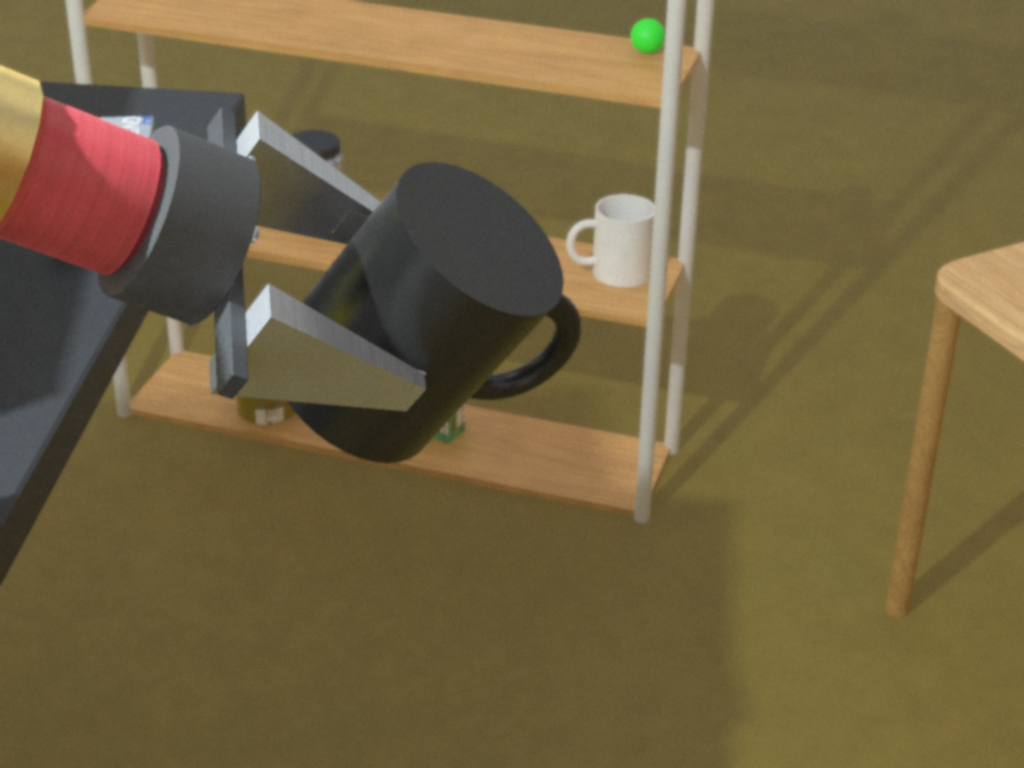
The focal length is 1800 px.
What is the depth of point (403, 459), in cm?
63.7
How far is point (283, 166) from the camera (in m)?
0.612
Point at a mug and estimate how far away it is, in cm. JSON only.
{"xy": [442, 305], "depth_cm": 58.0}
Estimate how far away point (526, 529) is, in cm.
227.0
